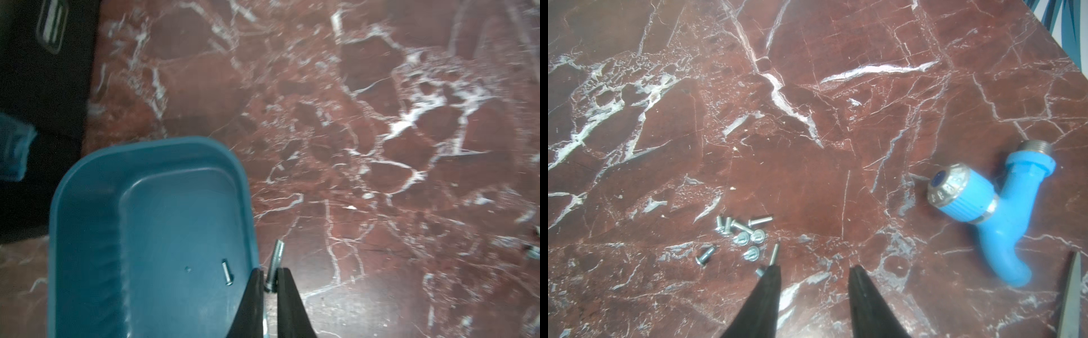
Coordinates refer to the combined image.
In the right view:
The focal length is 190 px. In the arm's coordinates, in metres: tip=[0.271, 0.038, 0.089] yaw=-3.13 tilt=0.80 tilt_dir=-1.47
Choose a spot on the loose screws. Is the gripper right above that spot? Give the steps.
Loose screws: at (743, 230)
Going straight down, the gripper lands at: (822, 258)
Error right in the image ≈ -0.076 m
Error up in the image ≈ 0.022 m
Image right, in the arm's axes = (cos(yaw), sin(yaw)) = (cos(-3.13), sin(-3.13)) = (-1.000, -0.012)
Image up, in the arm's axes = (-sin(yaw), cos(yaw)) = (0.012, -1.000)
Move = error right · image right + error up · image up = -0.076 · (-1.000, -0.012) + 0.022 · (0.012, -1.000) = (0.076, -0.021) m
New position = tip + move = (0.271, 0.038) + (0.076, -0.021) = (0.347, 0.017) m
Length of the move = √(0.076² + (-0.021)²) = 0.079 m
Lined up (within 0.02 m)? 0.079 ≥ 0.02, so no
